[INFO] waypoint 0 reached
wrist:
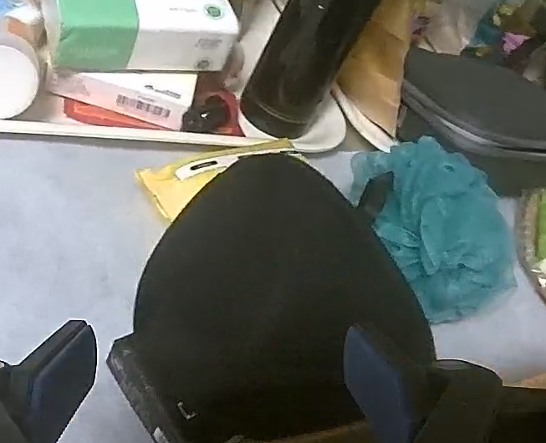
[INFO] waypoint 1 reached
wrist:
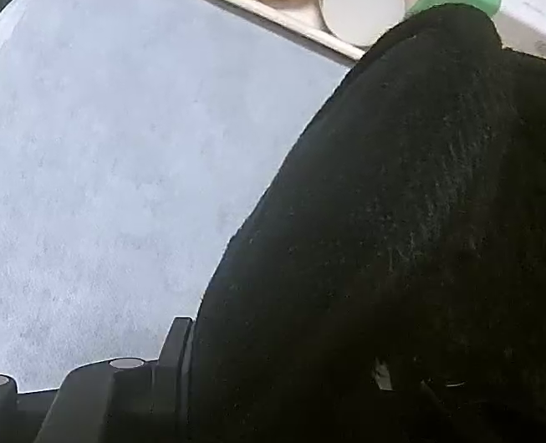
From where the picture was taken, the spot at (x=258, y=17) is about three hundred seventy-two millimetres away.
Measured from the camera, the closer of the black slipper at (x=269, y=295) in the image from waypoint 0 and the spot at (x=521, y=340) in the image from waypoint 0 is the black slipper at (x=269, y=295) in the image from waypoint 0.
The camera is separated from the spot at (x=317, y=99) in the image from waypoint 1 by three hundred fifty-nine millimetres.
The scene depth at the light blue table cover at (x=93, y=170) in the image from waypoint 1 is two hundred fifty-seven millimetres.
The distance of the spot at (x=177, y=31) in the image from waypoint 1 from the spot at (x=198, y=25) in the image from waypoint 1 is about sixteen millimetres.
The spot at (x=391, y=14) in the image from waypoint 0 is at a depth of four hundred ninety-nine millimetres.
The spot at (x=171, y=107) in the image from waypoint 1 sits two hundred ninety-nine millimetres from the camera.
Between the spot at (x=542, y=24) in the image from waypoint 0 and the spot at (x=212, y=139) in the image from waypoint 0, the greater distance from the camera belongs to the spot at (x=542, y=24) in the image from waypoint 0.
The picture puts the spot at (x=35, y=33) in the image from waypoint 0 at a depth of three hundred ninety-one millimetres.
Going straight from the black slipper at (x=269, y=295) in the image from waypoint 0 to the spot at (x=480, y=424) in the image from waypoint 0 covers one hundred sixty-four millimetres.
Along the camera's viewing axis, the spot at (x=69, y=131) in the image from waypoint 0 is three hundred ninety-nine millimetres out.
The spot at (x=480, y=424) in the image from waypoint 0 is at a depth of eighty-two millimetres.
